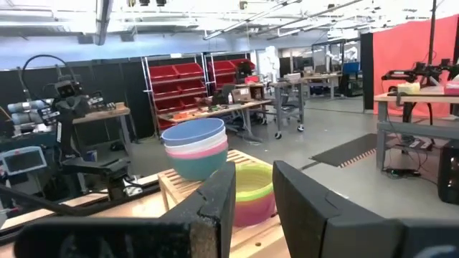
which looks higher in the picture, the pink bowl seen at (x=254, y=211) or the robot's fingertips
the robot's fingertips
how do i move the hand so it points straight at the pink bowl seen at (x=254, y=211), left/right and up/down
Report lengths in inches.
1.0 to the right / 7.5 down
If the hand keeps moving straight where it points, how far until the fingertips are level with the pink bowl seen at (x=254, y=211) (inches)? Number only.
7.8
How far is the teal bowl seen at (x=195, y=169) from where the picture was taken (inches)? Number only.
19.9
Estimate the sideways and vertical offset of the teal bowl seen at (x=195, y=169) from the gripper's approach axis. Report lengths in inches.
3.5 to the left / 7.9 down
